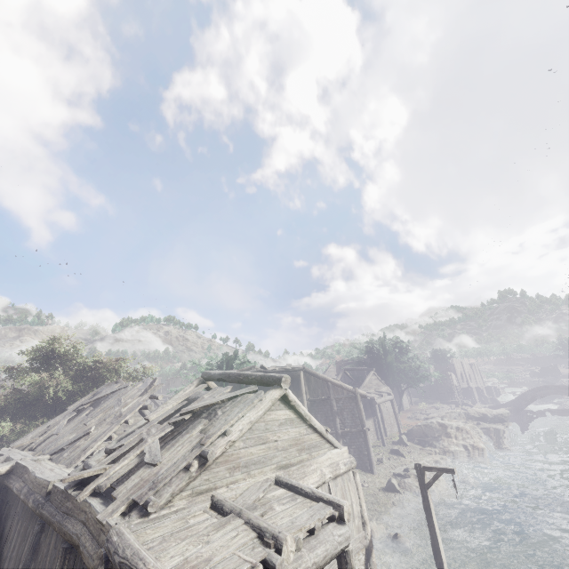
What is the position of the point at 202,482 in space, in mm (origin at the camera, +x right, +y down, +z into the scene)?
(-1985, 4775, 6867)

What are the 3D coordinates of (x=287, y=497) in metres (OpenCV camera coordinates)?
(0.08, 5.67, 7.58)

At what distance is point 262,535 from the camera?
18.8ft

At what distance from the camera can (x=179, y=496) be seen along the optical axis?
21.0 ft

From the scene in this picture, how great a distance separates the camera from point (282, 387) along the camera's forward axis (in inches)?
362

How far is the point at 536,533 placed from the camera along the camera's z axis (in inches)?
652

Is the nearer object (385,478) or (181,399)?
(181,399)

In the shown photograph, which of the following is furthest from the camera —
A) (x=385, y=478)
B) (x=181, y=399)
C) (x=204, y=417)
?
(x=385, y=478)

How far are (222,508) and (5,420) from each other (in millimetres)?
20349

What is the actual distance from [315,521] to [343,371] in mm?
36999

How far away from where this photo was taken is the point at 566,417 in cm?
4722

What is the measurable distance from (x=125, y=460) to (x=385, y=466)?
83.8 feet

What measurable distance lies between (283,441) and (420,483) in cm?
689

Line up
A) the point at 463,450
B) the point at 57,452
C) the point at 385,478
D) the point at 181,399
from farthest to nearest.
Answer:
the point at 463,450, the point at 385,478, the point at 57,452, the point at 181,399

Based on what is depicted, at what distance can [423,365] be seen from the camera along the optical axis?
46344mm

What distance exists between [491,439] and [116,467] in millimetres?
43444

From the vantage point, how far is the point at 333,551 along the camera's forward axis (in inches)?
250

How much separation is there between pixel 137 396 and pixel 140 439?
5.99m

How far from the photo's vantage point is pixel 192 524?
6.00 meters

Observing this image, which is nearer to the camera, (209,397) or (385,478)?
(209,397)

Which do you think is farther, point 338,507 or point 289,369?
point 289,369

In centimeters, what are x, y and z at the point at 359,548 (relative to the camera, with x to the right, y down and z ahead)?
(275, 966, 1042)

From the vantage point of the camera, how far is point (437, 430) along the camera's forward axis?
3206 centimetres
